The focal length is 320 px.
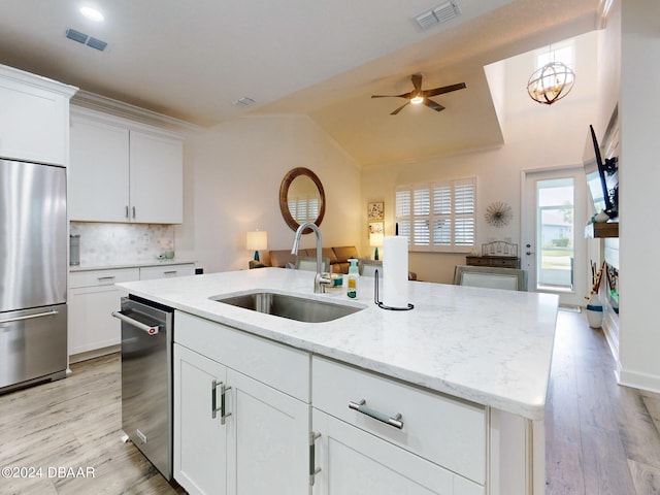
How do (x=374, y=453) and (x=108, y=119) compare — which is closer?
(x=374, y=453)

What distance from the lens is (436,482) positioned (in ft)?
2.26

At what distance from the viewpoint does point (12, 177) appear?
240cm

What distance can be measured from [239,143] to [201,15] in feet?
8.87

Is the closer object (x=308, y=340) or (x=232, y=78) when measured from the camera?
(x=308, y=340)

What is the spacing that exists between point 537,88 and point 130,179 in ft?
16.7

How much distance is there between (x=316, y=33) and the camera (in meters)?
2.45

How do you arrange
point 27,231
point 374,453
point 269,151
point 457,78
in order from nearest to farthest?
point 374,453 < point 27,231 < point 457,78 < point 269,151

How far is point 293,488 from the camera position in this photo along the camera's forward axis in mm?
962

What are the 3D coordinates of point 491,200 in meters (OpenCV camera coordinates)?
(2.97, -0.86, 5.86)

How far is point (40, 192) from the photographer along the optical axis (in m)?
2.53

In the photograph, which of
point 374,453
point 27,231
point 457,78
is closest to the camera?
point 374,453

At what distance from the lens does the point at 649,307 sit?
2439 millimetres

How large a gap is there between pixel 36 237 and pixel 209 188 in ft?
7.18

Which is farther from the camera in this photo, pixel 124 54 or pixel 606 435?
pixel 124 54

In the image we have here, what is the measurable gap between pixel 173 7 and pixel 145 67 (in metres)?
0.95

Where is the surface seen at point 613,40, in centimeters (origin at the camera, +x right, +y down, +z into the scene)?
(273, -200, 307)

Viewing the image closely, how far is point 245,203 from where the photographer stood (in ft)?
16.4

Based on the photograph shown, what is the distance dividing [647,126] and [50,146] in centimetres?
472

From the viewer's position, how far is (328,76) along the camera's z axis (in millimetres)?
3154

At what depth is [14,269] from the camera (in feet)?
7.91

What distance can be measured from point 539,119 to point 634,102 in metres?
3.33

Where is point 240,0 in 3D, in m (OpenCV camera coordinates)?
(-0.59, -1.63, 2.10)
